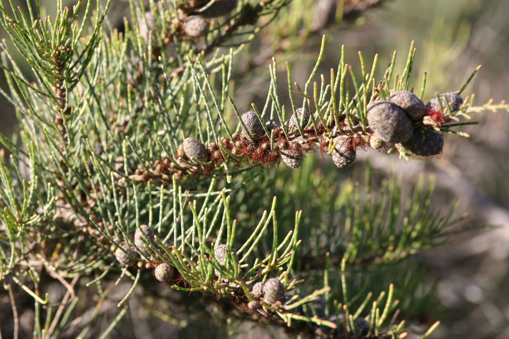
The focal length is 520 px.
Input: How far into the scene is the grey seed cone near (389, 122), counting from the camera?
Output: The camera is 20.3cm from the grey seed cone near (389, 122).
Input: How far into the scene is the point at (22, 218), counting from the camera?
Output: The camera is 26.3cm from the point at (22, 218).
Input: How far into the scene is the point at (310, 134), counting from the camera?
Output: The camera is 23.7cm from the point at (310, 134).
Input: How far into the scene is the point at (425, 114), counting from the camera?
Output: The camera is 21.2cm from the point at (425, 114).
